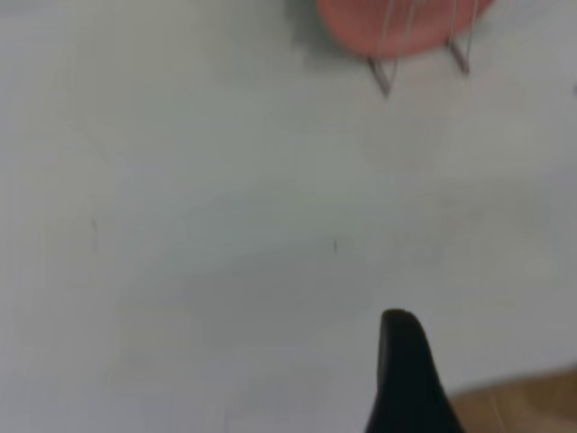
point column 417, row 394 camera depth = 4 in.
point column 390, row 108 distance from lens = 21 in.
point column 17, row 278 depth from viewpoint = 19 in.
